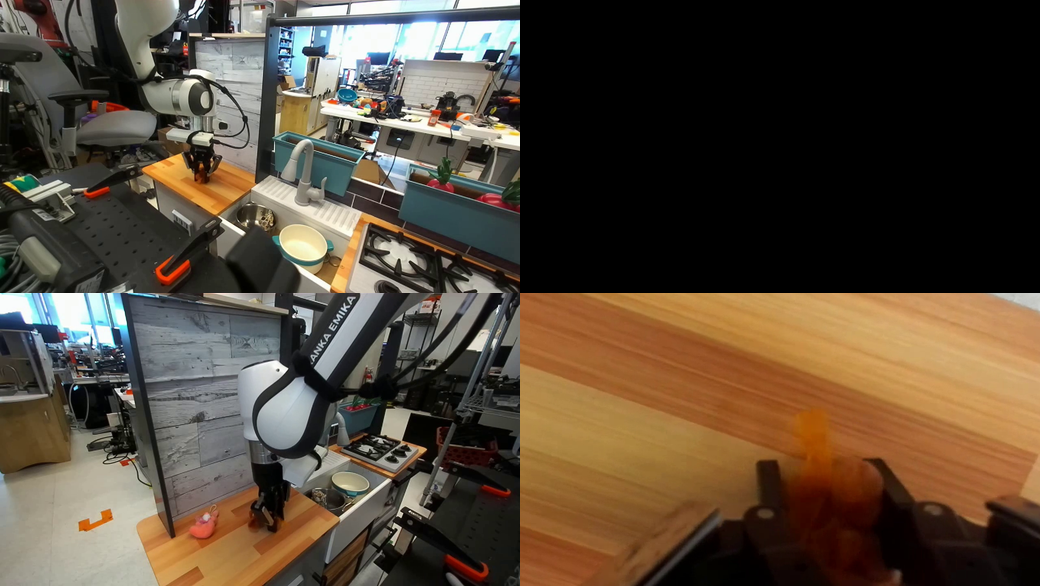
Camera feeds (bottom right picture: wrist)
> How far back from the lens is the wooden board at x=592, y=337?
approx. 0.169 m
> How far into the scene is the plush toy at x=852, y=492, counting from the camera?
approx. 0.147 m
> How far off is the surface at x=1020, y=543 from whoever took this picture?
approx. 0.118 m
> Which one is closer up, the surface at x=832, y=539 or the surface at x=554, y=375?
the surface at x=832, y=539
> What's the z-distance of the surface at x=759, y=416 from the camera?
approx. 0.176 m
